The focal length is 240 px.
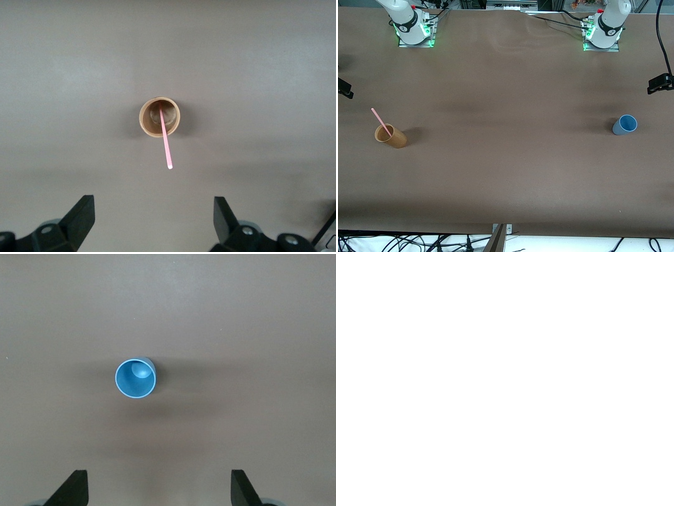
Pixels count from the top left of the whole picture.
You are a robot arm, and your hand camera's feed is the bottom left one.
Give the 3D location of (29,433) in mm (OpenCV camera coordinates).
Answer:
(-352, 136, 621)

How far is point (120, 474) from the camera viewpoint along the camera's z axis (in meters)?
0.652

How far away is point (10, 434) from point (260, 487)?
0.677 metres

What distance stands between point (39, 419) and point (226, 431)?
1.549ft

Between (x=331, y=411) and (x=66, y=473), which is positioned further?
(x=66, y=473)

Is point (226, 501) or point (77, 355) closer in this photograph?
point (77, 355)

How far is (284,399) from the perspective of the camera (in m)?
0.591

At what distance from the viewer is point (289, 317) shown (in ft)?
1.769

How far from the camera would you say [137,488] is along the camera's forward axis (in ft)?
2.174

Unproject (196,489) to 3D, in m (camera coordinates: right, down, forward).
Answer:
(0.079, 0.300, 0.662)

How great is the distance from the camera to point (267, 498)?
0.668 meters

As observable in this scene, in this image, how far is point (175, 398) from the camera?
1.947 feet

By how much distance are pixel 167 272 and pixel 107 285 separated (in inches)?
5.20

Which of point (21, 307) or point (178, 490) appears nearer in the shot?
point (21, 307)

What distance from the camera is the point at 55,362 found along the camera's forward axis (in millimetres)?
572

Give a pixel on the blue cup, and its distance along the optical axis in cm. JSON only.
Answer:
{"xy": [136, 378], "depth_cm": 56.5}

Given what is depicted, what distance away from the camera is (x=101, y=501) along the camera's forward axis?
0.675 meters

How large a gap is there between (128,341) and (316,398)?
47.8 cm
